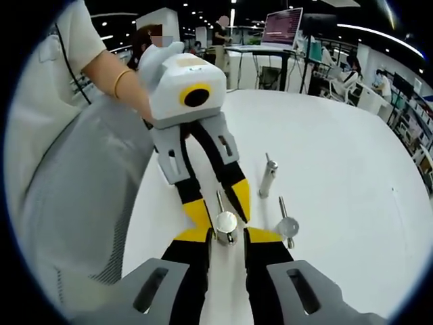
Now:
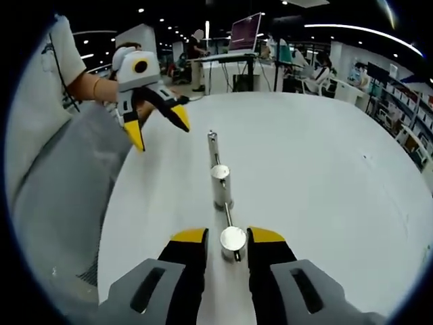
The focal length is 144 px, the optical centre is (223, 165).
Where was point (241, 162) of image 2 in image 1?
[288, 186]
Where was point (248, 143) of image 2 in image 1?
[294, 160]
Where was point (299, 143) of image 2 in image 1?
[341, 167]
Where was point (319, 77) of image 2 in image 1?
[347, 80]
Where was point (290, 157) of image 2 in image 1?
[333, 184]
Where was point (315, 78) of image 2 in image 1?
[343, 80]
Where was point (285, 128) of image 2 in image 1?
[328, 145]
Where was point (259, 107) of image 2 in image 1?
[299, 113]
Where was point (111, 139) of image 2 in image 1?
[131, 136]
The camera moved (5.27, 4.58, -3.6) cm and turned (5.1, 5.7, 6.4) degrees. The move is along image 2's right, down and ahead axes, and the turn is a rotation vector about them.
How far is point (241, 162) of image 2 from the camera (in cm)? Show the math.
Same point in image 1: (288, 186)
Lens distortion: too large to triangulate
Estimated depth: about 24.6 cm
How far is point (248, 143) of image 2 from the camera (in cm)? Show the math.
Same point in image 1: (294, 160)
Lens distortion: too large to triangulate
Estimated depth: about 28.7 cm
